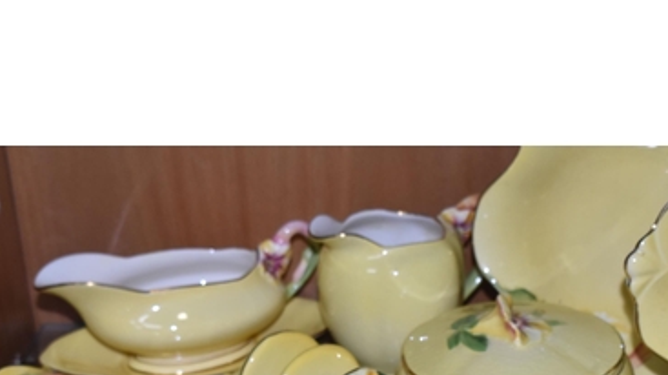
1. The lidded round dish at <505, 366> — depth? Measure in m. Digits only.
1.147
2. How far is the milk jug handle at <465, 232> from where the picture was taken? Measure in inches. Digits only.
50.7
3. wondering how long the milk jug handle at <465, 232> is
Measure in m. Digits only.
0.055
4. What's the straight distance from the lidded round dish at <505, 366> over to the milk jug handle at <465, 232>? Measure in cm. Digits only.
16.3
